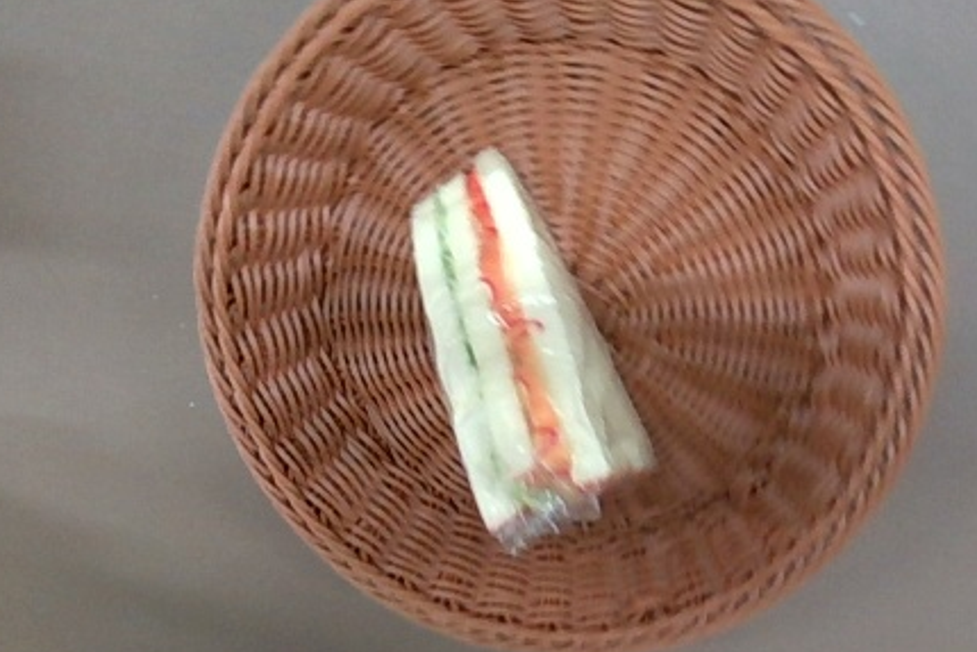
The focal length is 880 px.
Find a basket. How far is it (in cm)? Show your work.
Location: (769, 223)
Opposite edges: (198, 283), (939, 283)
Size in the image = 939 - 198 = 741 px
Real size ~ 28.6 cm
Depth = focal length * real size / size in the image = 880 * 28.6 / 741 = 34.0 cm
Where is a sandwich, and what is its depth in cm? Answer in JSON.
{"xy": [523, 369], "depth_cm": 30.3}
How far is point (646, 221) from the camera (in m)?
0.364
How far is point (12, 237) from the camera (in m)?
0.402
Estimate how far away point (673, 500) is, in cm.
40.6
